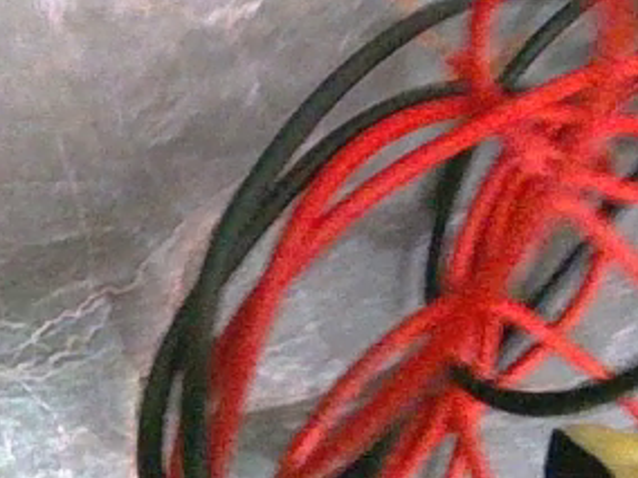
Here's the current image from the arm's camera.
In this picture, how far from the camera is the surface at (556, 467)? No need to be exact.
4 inches
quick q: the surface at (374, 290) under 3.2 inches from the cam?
no
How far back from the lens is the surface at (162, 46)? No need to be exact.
5 inches
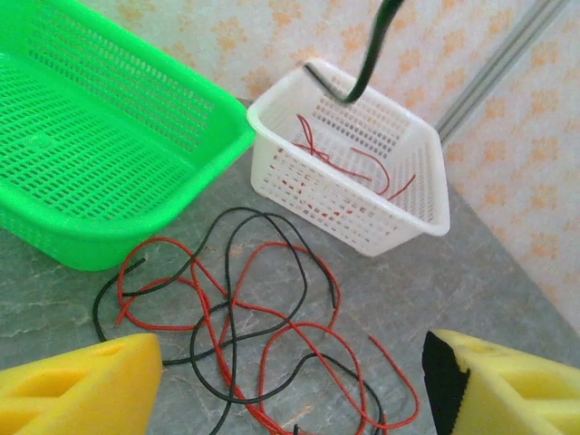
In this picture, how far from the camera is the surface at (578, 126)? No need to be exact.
25 inches
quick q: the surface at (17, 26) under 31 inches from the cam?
yes
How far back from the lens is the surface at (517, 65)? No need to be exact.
29 inches
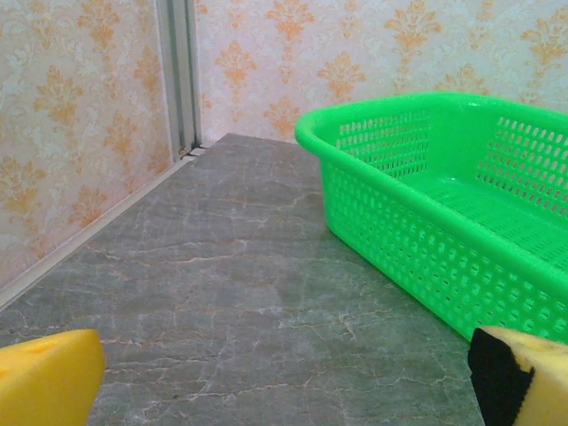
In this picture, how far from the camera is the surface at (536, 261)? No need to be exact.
6 inches
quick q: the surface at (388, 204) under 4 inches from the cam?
no
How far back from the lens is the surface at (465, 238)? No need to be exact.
7 inches
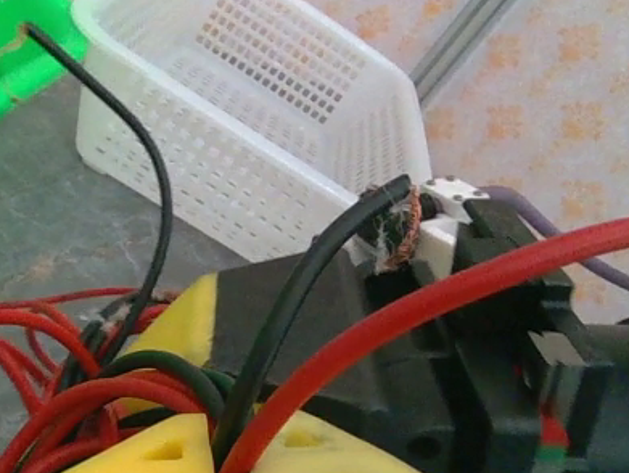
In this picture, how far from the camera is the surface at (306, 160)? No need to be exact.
24 inches
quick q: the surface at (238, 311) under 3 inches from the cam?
no
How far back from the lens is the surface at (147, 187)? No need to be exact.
16 inches
